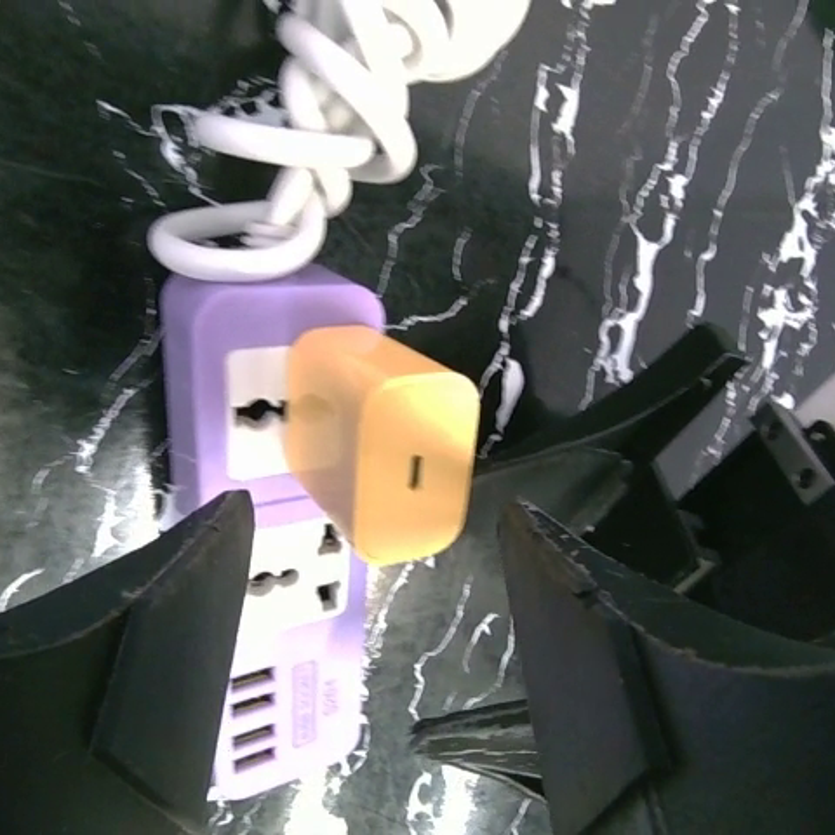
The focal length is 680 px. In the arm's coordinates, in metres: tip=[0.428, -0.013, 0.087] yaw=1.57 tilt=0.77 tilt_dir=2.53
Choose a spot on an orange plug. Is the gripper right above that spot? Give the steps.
Orange plug: at (383, 444)
Going straight down, the gripper lands at: (262, 430)
Offset right in the picture ~ -0.003 m
Offset up in the picture ~ 0.019 m, after correcting for the viewing angle (in raw pixels, the point is below the landing spot)
Picture right, in the arm's axes = (cos(yaw), sin(yaw)) = (cos(1.57), sin(1.57)) = (0.001, 1.000)
Picture up, in the arm's axes = (-sin(yaw), cos(yaw)) = (-1.000, 0.001)
Move = offset right * picture right + offset up * picture up = -0.003 * (0.001, 1.000) + 0.019 * (-1.000, 0.001) = (-0.019, -0.003) m
New position = tip + move = (0.428, -0.013) + (-0.019, -0.003) = (0.409, -0.016) m
Distance to move = sqrt((-0.019)**2 + (-0.003)**2) = 0.019 m
Lined up (within 0.02 m)? 0.019 < 0.02, so yes
